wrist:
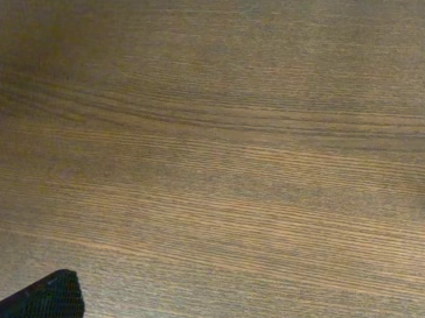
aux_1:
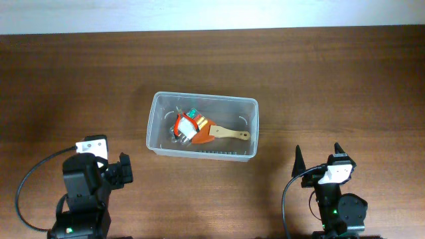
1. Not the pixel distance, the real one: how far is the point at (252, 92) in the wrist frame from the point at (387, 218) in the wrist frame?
0.145 m
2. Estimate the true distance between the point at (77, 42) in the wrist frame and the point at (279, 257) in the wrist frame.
0.282 m
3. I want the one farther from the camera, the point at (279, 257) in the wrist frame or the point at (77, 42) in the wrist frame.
the point at (77, 42) in the wrist frame
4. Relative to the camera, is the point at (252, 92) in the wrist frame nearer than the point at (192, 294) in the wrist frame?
no
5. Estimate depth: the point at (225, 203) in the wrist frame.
0.286 m
